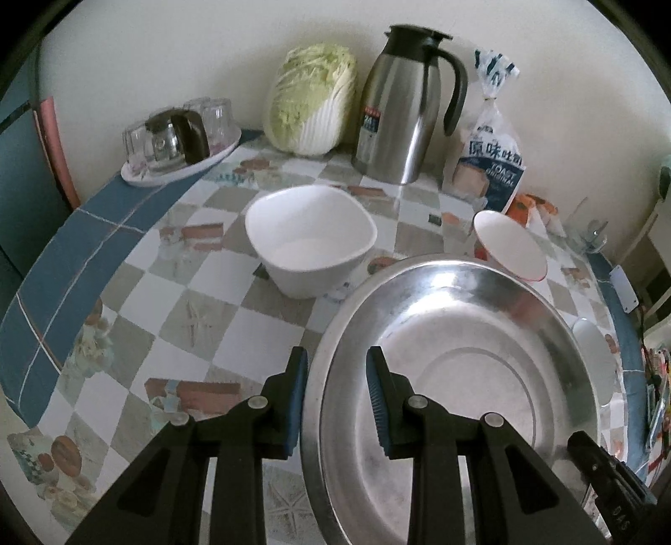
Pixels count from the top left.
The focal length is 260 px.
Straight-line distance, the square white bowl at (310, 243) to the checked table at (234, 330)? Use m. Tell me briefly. About 0.131 meters.
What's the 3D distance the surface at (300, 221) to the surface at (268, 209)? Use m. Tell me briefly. Straight line: 0.044 meters.
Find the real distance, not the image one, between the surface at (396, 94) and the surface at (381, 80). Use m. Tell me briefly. Roughly 0.032 meters in a straight line.
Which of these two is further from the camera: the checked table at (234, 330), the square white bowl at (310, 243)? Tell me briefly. The square white bowl is more distant.
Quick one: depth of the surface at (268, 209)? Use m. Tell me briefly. I'd estimate 0.241 meters.
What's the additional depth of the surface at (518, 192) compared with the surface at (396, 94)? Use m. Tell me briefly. Just about 0.148 meters.
